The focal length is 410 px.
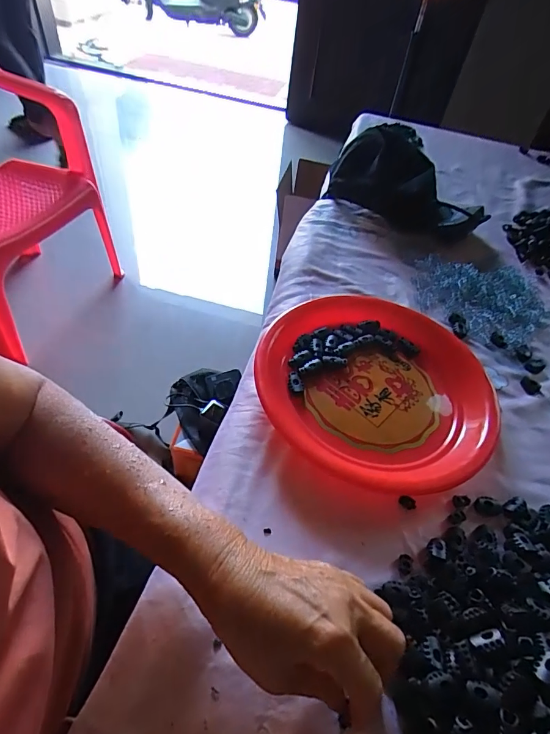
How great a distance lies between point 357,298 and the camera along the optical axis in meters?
0.529

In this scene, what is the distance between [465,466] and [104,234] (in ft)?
3.574

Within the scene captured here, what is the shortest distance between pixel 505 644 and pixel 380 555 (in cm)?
10.2

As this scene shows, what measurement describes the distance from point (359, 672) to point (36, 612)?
0.200m

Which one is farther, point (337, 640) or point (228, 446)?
point (228, 446)

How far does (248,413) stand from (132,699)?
0.792 ft

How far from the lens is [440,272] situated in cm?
60.7

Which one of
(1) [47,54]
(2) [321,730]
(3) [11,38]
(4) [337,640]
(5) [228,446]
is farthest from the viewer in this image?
(1) [47,54]

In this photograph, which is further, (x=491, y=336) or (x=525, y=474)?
(x=491, y=336)

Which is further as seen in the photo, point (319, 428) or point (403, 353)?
point (403, 353)

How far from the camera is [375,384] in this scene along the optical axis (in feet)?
1.514

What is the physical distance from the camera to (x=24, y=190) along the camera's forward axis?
1015 millimetres

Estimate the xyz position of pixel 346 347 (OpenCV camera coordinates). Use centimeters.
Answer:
(8.4, -2.3, 48.5)

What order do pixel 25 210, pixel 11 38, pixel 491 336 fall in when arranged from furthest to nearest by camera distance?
pixel 11 38 > pixel 25 210 > pixel 491 336

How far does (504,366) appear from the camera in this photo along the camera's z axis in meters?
0.510

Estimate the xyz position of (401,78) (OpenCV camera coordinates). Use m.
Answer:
(0.524, -1.191, 1.696)

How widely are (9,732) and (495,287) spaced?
25.99 inches

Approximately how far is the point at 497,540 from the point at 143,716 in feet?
1.023

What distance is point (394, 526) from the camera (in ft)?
1.205

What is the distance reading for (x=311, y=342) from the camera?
482 mm

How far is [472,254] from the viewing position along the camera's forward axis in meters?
0.639

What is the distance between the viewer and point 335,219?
0.676 m

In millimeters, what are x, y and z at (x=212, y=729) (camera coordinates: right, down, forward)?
(-41, 238, 270)
